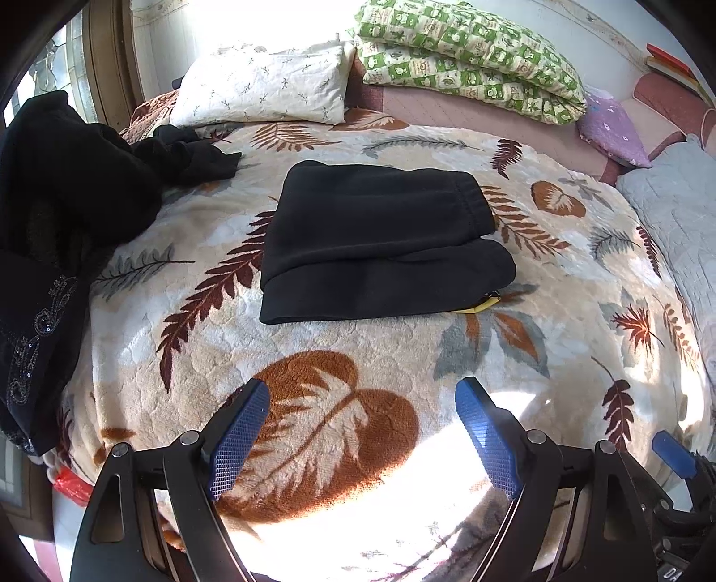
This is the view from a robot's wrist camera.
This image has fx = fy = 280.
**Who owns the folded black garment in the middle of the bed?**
I can't tell from the photo who owns the folded black garment.

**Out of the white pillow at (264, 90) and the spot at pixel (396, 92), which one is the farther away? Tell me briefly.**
The spot at pixel (396, 92) sits farther back.

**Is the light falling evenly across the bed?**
No, bright patches of sunlight fall on the near part of the bed and its right side, while other areas are dimmer.

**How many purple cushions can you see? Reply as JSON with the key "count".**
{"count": 1}

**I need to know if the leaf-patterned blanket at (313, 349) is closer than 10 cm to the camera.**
no

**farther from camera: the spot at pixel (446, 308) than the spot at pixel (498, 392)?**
yes

